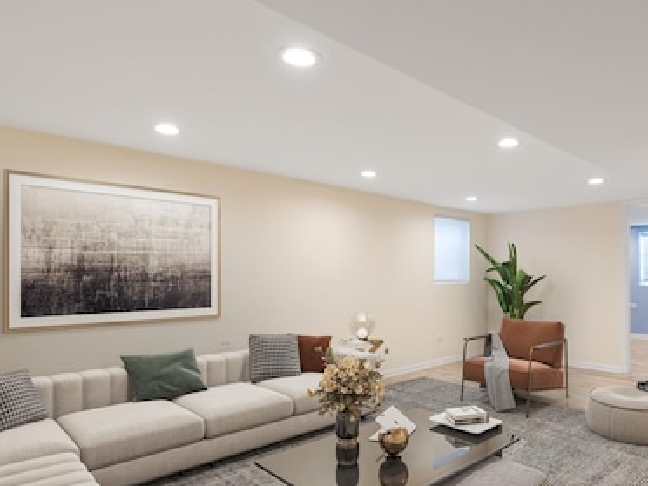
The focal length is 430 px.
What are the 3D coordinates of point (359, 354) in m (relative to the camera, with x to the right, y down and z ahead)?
(0.39, 1.13, 4.31)

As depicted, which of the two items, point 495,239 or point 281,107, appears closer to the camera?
point 281,107

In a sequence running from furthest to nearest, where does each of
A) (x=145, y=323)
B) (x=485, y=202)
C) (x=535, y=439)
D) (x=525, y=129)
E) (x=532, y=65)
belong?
(x=485, y=202) → (x=145, y=323) → (x=535, y=439) → (x=525, y=129) → (x=532, y=65)

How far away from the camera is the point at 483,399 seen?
4.46m

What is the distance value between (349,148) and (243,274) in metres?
1.77

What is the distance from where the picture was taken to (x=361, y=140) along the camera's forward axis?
136 inches

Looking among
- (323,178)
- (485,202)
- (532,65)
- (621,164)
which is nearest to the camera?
(532,65)

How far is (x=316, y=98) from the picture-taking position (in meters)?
2.70

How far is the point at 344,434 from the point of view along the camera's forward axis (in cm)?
234

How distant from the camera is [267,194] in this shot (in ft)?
15.9

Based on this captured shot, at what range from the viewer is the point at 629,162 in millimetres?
2677

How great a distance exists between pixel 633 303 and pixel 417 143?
7.31 meters

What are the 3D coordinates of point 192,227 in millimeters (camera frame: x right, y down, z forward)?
(-1136, -122, 4379)

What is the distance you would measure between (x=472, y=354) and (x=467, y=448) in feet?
15.4

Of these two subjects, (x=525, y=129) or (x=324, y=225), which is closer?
(x=525, y=129)

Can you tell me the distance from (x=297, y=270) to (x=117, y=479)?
257 cm

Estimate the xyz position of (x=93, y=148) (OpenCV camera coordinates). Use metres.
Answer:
(-1.75, -0.72, 4.02)

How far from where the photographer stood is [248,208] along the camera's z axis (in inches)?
186

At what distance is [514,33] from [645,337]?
8.93m

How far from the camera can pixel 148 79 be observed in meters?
2.65

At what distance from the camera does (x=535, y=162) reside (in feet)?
12.3

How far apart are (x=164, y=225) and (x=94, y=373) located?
1.33 meters

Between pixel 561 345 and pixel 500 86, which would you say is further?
pixel 561 345
